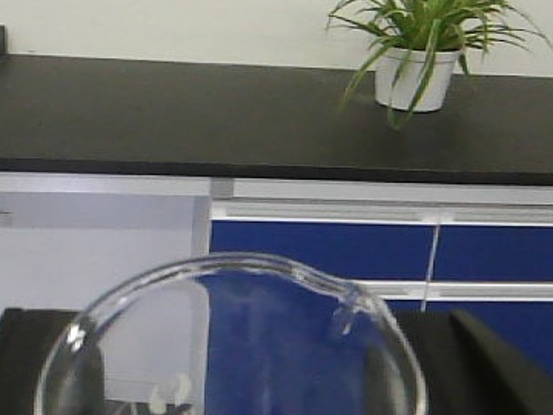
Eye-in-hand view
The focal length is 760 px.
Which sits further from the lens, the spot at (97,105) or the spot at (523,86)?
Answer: The more distant is the spot at (523,86).
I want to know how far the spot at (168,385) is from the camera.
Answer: I'd estimate 0.4 feet.
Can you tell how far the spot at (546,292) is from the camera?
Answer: It's 4.5 feet away.
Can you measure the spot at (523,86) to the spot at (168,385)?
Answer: I'd say 6.1 feet.
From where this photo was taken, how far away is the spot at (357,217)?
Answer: The camera is 4.2 feet from the spot at (357,217).
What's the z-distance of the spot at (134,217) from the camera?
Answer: Its depth is about 5.2 feet.
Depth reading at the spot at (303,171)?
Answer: Around 3.9 feet.
